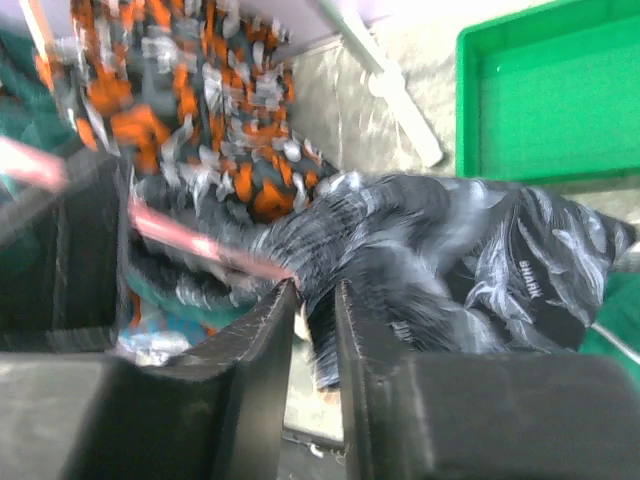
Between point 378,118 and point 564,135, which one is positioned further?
point 378,118

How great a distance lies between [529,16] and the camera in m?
0.532

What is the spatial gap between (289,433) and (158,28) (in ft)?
2.015

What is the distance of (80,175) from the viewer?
0.162m

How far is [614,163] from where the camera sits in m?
0.437

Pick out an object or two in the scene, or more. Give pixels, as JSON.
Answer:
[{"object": "shorts", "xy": [480, 249]}]

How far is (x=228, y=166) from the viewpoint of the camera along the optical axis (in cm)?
49.8

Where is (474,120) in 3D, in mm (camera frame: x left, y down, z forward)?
(-215, -172, 573)

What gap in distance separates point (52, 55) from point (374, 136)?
0.466m

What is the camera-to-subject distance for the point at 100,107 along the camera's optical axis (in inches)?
14.94

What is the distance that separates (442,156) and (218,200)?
1.105 ft

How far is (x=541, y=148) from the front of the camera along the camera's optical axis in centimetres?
53.2

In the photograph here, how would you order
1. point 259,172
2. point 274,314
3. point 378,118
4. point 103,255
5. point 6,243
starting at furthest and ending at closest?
point 378,118, point 259,172, point 103,255, point 6,243, point 274,314

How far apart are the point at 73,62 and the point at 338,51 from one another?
1.719 ft

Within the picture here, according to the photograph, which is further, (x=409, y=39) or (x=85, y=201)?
(x=409, y=39)

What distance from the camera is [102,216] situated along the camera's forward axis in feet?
0.552

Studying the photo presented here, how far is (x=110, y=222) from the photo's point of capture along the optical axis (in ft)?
0.559

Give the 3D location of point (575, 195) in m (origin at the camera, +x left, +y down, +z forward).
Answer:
(-0.319, -0.055, 0.502)
